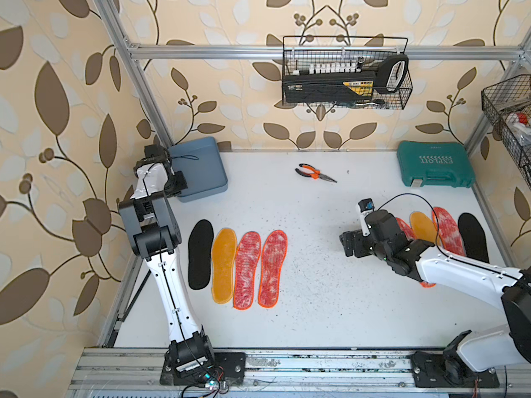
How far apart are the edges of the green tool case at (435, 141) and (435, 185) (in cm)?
17.8
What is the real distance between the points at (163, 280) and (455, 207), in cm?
94.0
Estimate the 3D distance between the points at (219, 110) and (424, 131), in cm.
77.8
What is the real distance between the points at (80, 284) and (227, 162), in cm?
62.5
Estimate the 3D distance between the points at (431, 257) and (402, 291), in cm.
32.4
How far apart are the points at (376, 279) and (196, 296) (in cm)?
51.9
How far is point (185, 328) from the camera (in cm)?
66.0
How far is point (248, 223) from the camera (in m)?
1.029
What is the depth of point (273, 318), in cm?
83.9
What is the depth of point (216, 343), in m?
0.810
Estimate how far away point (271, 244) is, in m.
0.969
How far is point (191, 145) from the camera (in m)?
1.208
